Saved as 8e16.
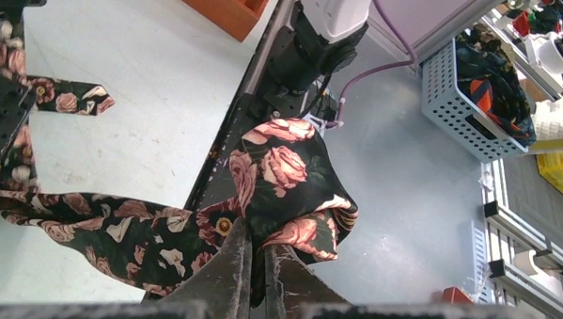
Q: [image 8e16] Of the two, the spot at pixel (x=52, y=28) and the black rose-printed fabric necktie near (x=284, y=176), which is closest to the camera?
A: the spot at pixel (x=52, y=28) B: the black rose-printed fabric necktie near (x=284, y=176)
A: B
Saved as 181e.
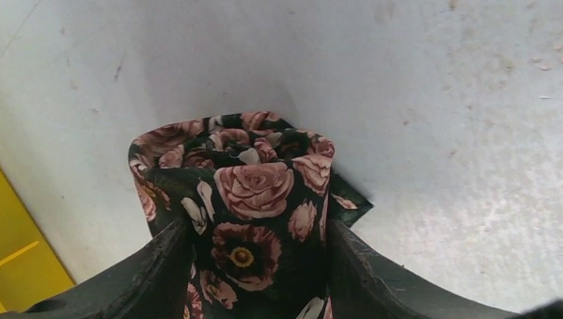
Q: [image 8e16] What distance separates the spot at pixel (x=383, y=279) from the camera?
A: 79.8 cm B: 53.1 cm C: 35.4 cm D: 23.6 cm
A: B
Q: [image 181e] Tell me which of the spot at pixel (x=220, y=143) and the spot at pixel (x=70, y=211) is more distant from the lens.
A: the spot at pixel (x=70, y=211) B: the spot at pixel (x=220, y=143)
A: A
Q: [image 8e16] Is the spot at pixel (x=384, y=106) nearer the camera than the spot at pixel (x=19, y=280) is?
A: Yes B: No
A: B
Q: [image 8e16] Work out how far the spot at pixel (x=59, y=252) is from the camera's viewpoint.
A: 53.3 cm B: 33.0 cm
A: B
